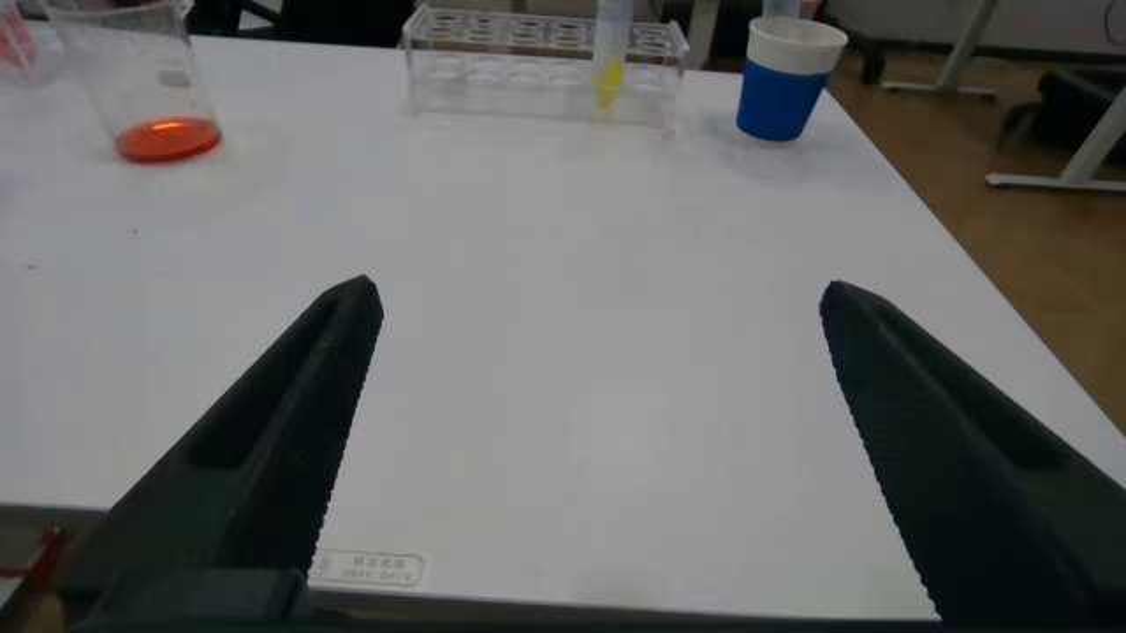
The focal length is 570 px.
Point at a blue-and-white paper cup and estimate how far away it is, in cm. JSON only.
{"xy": [796, 46], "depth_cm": 43.8}
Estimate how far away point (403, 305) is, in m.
0.33
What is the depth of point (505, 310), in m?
0.33
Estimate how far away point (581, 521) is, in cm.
23.9
